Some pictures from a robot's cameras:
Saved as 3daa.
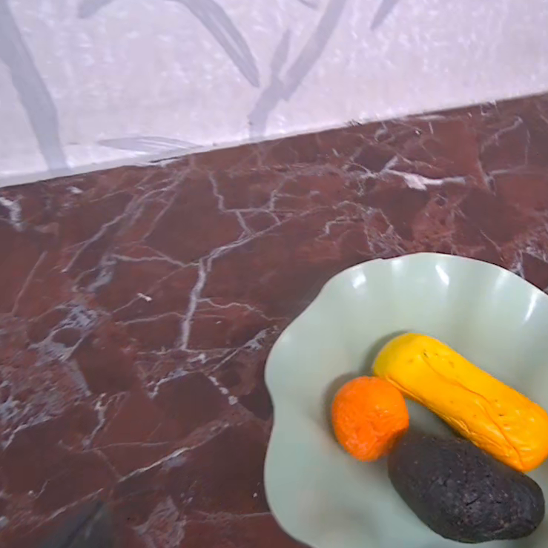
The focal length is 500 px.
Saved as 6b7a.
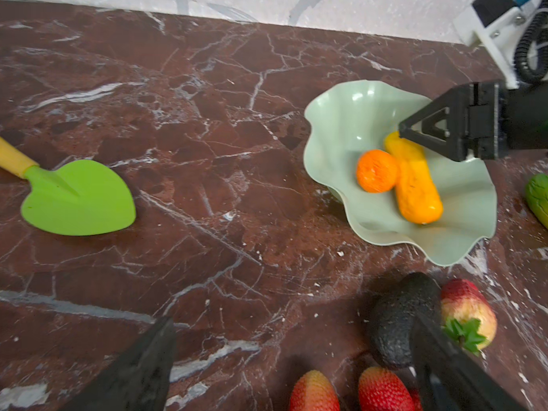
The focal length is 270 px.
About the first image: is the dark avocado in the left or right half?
Right
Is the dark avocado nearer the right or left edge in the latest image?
Right
